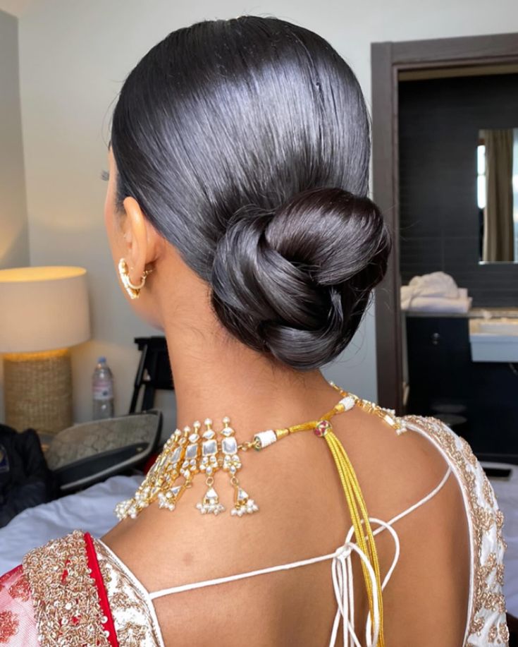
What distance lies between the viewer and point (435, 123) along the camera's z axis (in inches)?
163

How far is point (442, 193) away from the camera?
4160 millimetres

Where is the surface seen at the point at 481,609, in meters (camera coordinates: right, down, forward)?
(0.23, 0.29, 0.76)

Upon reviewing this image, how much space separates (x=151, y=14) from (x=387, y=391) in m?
1.74

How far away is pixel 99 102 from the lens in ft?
9.82

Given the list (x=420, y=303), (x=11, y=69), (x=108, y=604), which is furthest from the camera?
(x=420, y=303)

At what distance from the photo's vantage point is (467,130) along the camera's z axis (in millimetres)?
4105

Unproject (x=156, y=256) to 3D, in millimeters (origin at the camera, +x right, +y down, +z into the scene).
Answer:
(-84, -55, 611)

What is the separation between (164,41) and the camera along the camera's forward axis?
61 cm

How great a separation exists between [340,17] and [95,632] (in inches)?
106

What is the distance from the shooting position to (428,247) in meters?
4.21

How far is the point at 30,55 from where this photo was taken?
3.04m

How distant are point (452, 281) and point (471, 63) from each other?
1568 mm

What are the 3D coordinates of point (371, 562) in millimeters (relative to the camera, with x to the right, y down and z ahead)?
(95, 202, 631)

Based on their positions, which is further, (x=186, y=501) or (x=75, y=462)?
(x=75, y=462)

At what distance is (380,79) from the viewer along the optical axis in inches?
109

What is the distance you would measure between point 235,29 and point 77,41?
105 inches

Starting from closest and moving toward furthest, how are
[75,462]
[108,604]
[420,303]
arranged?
[108,604], [75,462], [420,303]

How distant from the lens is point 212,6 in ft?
9.48

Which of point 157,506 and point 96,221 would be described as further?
point 96,221

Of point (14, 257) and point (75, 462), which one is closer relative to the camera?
point (75, 462)

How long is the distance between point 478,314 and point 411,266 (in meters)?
0.46

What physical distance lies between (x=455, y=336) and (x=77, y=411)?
2064 mm
